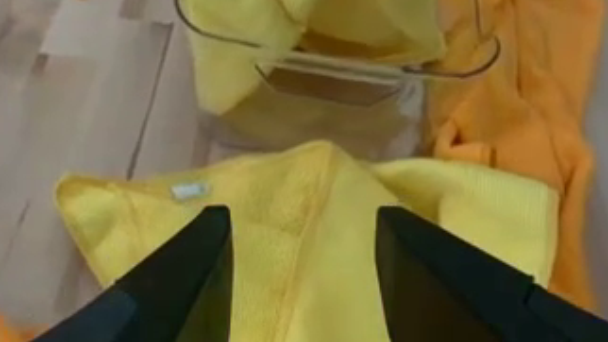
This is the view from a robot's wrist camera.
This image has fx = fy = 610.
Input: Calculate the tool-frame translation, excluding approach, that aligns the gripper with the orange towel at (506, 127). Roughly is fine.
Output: 15 centimeters to the right / 7 centimeters down
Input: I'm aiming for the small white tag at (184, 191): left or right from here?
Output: left
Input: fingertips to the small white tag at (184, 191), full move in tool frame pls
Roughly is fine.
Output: 5 centimeters to the left / 10 centimeters down / 22 centimeters forward
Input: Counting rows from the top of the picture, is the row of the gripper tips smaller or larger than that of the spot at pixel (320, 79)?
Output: larger
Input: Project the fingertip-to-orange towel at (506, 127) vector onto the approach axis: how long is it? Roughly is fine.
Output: 26 centimeters
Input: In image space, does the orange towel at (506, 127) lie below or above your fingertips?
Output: above
